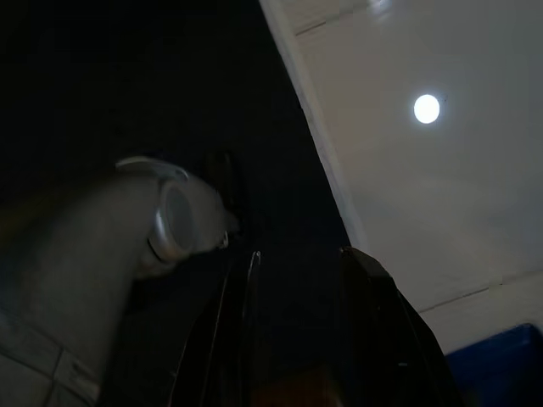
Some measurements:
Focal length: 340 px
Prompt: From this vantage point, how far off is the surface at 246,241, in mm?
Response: approx. 708 millimeters

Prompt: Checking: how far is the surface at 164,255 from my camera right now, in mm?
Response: approx. 251 millimeters

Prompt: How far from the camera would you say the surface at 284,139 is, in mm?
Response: approx. 705 millimeters

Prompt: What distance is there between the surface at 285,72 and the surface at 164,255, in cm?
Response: approx. 54.6 centimeters

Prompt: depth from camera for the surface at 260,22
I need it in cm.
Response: approx. 71.1 centimeters

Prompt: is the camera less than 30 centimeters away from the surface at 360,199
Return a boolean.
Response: false

